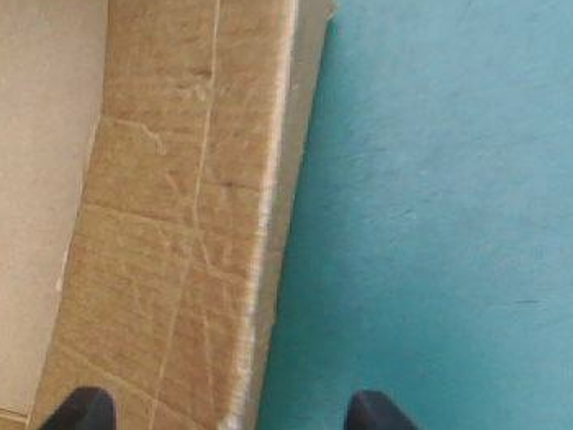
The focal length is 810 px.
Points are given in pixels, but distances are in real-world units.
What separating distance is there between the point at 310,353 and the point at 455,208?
0.241 feet

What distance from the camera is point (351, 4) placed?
303mm

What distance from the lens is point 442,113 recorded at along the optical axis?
29.6cm

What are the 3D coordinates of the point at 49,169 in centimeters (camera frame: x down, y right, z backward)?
(-1.8, -9.2, -30.8)

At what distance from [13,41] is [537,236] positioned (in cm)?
20.9

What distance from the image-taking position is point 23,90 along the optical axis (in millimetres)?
311

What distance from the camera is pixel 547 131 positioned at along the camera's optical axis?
292mm

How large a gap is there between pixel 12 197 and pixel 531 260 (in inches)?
7.61

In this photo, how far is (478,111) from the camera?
0.967 feet

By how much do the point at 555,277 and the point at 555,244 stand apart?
11 millimetres

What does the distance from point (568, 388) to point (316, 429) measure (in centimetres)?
8.7

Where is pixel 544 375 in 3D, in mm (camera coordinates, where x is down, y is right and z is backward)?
(55, 87, -284)

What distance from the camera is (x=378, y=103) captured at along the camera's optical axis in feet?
0.981

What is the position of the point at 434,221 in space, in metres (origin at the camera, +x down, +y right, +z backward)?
(0.002, 0.052, -0.293)

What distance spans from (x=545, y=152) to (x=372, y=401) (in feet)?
0.648

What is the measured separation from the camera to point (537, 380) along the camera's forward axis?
0.285 metres

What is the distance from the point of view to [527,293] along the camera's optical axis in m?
0.287

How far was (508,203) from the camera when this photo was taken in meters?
0.291
